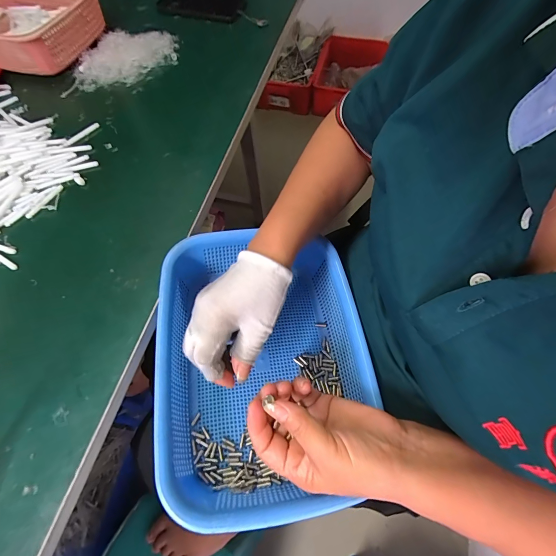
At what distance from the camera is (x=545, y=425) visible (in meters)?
0.162

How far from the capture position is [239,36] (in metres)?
0.557

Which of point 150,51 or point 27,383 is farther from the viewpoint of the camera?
point 150,51

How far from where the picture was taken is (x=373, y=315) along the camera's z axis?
0.337 meters

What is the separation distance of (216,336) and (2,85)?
584 millimetres

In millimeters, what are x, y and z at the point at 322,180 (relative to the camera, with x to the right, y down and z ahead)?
(46, -102, 329)

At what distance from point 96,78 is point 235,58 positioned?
22.8cm

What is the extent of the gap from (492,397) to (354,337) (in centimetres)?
16.3

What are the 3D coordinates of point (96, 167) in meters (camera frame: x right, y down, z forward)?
(-0.253, -0.154, 0.442)

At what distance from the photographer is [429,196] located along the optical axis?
0.209 metres

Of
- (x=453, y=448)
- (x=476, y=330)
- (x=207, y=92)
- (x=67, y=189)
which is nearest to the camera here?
(x=476, y=330)

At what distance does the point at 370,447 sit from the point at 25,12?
892 millimetres

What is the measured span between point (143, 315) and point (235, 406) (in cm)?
14.1

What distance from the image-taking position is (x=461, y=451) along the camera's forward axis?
0.842 ft

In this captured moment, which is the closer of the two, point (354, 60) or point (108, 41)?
point (108, 41)

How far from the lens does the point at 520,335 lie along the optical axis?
159mm

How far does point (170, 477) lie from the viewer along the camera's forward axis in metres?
0.267

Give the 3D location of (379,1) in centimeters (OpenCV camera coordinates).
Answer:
(44.9, -122.7, 140.6)

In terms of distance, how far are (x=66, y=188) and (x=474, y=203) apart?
1.551 feet

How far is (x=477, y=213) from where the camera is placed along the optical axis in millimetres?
187

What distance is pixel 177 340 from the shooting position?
0.363m

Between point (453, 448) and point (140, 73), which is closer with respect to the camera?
point (453, 448)

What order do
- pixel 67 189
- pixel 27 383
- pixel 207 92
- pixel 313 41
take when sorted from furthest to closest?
pixel 313 41, pixel 207 92, pixel 67 189, pixel 27 383
